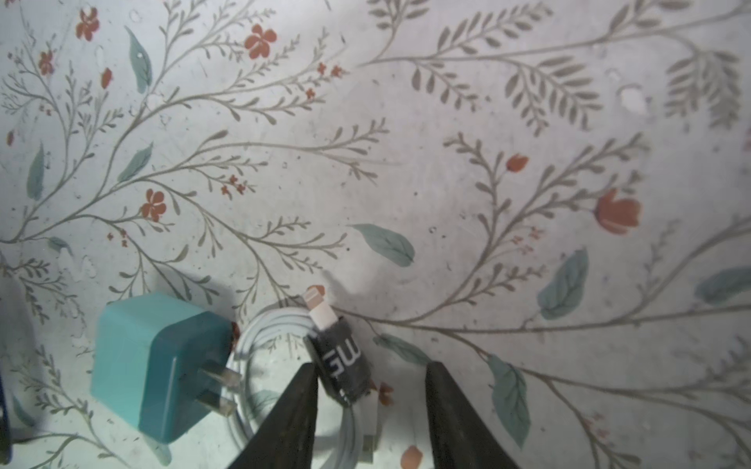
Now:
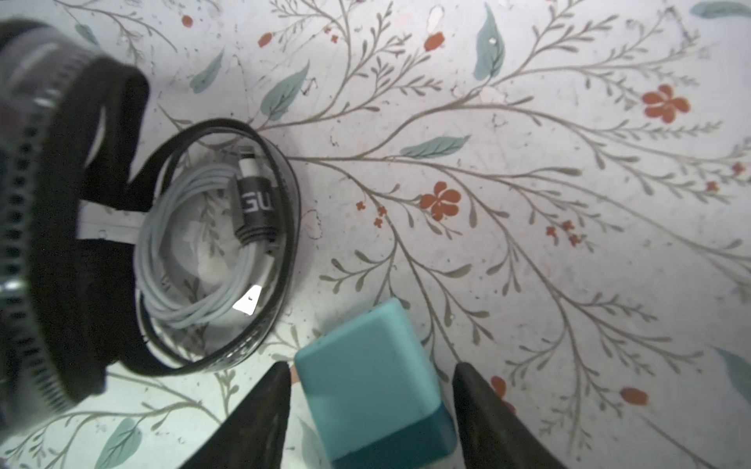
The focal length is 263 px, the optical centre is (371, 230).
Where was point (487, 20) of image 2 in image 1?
[131, 40]
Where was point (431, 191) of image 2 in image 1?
[145, 201]
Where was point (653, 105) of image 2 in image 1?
[253, 47]
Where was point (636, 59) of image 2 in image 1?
[231, 14]
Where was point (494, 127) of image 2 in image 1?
[164, 126]
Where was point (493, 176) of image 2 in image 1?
[177, 166]
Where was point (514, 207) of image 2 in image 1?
[197, 184]
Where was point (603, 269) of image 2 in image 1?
[265, 201]
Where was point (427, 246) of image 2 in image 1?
[157, 245]
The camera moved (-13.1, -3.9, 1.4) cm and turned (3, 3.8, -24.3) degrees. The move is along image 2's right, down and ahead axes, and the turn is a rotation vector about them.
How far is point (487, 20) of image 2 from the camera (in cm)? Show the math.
In image 1: (131, 40)
Lens distortion: small, but non-square pixels can throw off triangulation
Depth ≈ 11.3 cm
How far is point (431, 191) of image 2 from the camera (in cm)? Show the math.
In image 1: (145, 201)
Lens distortion: small
Without the rotation = (145, 201) rotated by (-3, -3.8, 24.3) degrees = (148, 115)
Parallax in x = 148 − 431 = -283 px
Pixels from centre = 148 − 371 = -223 px
Depth = (focal length × move right − pixels from centre × move ahead) ÷ parallax = (263 × (-13.1) − (-223) × 1.4) ÷ (-283) = (-3445.3 − (-312.2)) ÷ (-283) = -3133.1 ÷ (-283) = 11.1 cm
